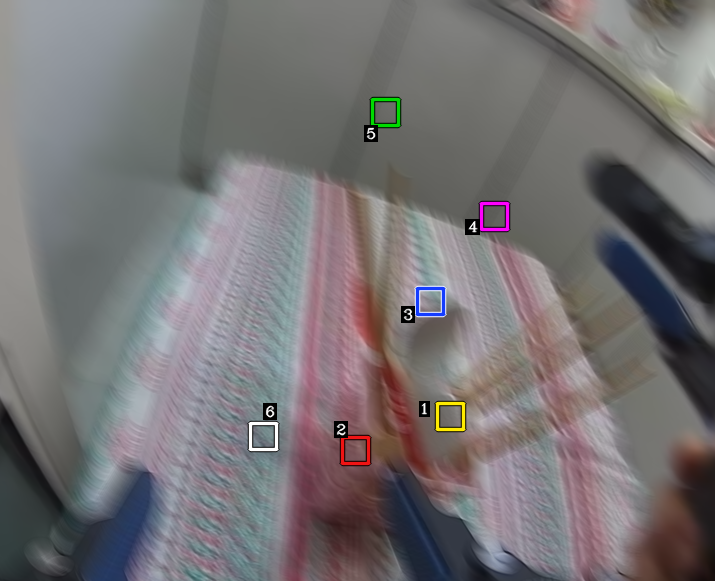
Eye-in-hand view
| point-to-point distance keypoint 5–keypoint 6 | 0.899 m |
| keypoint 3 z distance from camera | 0.541 m |
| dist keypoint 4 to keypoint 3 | 0.755 m |
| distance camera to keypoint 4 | 1.189 m |
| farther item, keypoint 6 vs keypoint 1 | keypoint 6 |
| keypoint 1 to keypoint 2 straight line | 0.061 m |
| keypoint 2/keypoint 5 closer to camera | keypoint 2 |
